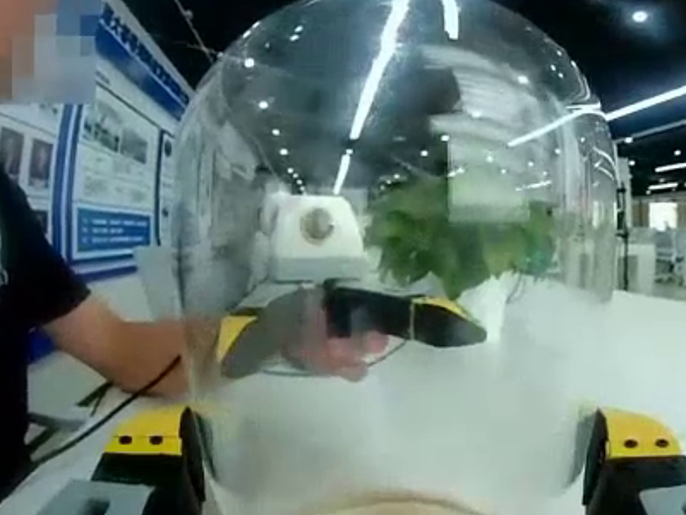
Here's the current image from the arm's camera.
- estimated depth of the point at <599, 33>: 215 centimeters
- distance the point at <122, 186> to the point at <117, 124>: 44 centimeters
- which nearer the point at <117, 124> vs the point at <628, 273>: The point at <117, 124>
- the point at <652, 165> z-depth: 393 centimeters
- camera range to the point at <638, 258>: 305 centimeters
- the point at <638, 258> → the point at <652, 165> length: 220 centimeters
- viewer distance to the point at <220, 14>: 265 centimeters
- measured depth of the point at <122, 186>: 224 centimeters
